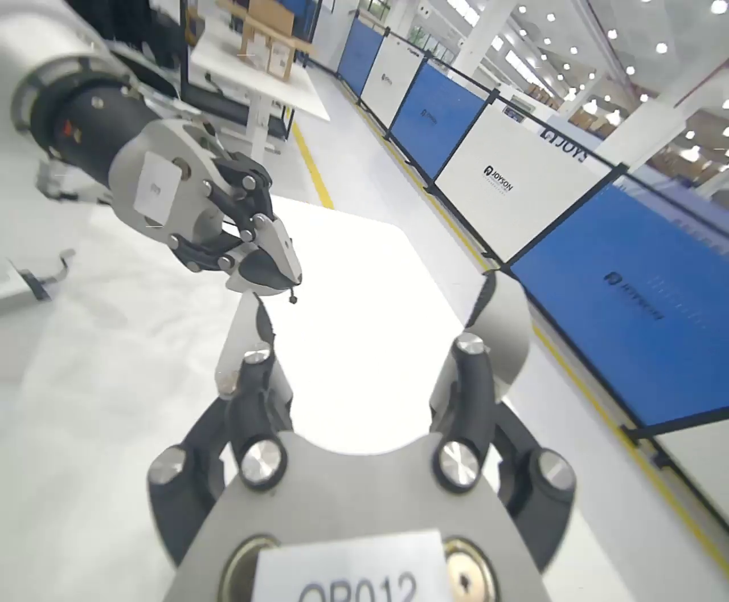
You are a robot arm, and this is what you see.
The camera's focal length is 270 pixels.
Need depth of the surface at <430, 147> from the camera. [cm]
314.3 cm
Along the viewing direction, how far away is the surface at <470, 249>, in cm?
251.5 cm
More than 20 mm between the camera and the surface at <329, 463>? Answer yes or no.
yes
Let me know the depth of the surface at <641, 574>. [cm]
111.2 cm
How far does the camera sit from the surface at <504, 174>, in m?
2.415 m
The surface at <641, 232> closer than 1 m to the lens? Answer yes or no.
no
